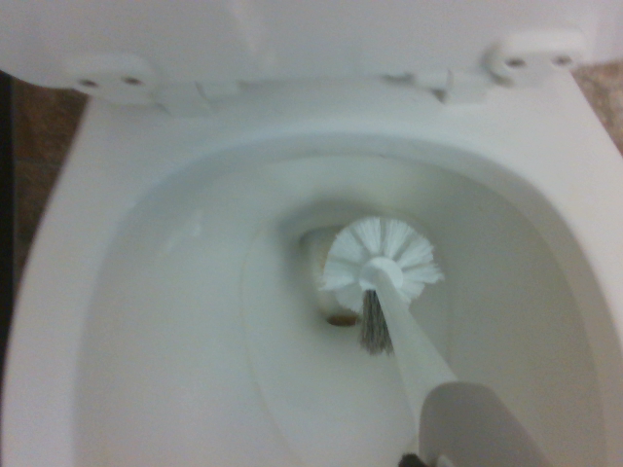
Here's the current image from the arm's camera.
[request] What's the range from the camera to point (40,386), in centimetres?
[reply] 28.4
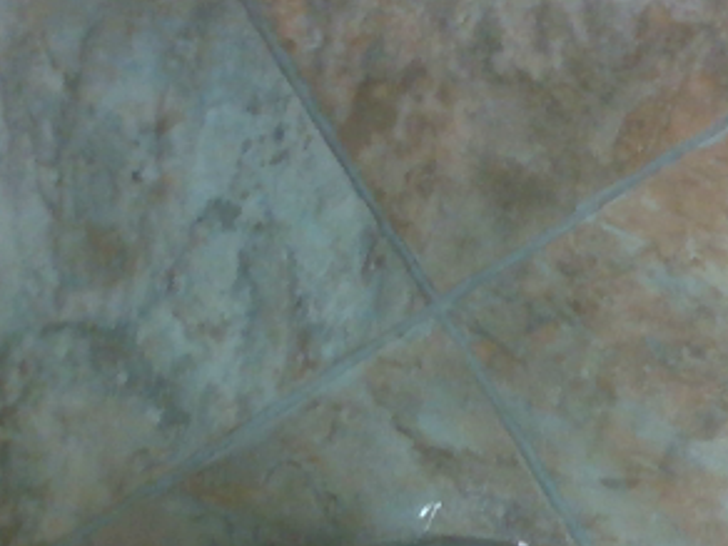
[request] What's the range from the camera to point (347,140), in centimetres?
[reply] 55.1
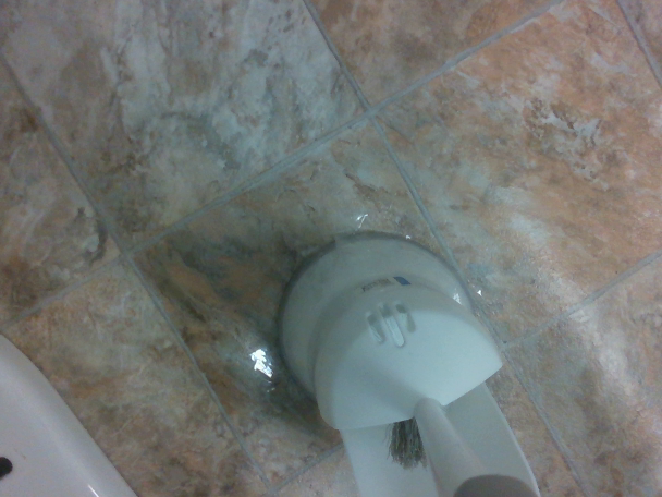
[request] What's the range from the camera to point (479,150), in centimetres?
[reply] 46.9
